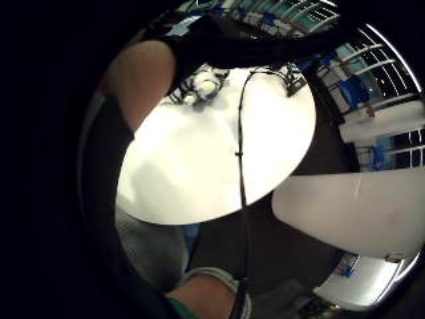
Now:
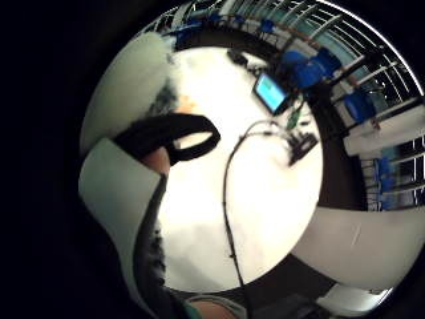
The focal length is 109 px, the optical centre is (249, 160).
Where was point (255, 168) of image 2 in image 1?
[260, 90]
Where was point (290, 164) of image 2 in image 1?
[286, 96]
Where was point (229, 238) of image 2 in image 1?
[238, 134]
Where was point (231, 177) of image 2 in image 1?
[242, 90]
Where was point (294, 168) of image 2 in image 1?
[289, 99]
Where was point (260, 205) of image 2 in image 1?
[265, 112]
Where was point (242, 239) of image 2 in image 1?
[249, 136]
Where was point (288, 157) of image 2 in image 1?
[285, 92]
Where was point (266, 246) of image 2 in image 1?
[273, 151]
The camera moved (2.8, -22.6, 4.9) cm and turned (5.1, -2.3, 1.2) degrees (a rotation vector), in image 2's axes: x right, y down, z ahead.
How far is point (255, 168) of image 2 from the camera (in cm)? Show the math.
In image 1: (260, 90)
Lens distortion: too large to triangulate
Estimated depth ≈ 27.9 cm
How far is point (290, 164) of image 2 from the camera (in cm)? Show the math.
In image 1: (286, 96)
Lens distortion: too large to triangulate
Estimated depth ≈ 30.5 cm
